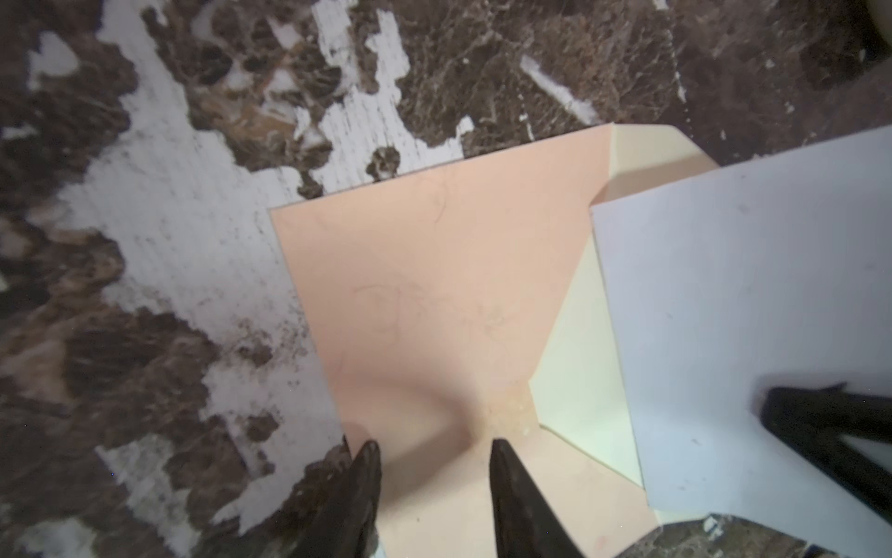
How far forward, along the gripper's axis, is the envelope at (x=444, y=264) from the tips of the jaws?
(1) 3 centimeters (2) 4 centimeters (3) 7 centimeters (4) 11 centimeters
(1) 3 centimeters
Give me the in-plane correction for aiming the gripper at the envelope at (x=444, y=264).
(1) right 0 centimeters, then up 5 centimeters (2) right 0 centimeters, then down 5 centimeters
(1) right 0 centimeters, then up 5 centimeters
